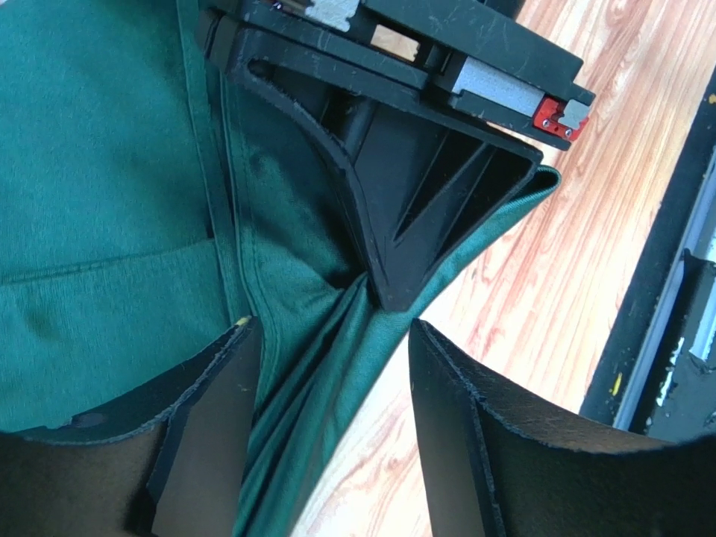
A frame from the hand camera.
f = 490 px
- How much left-right adjustment before the fingers are lined up with the cloth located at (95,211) in cm?
- Estimate: 9.0 cm to the left.
- If the hand keeps moving straight where it points, how far until the fingertips are level with the cloth in cm?
- That'd be 5.1 cm.
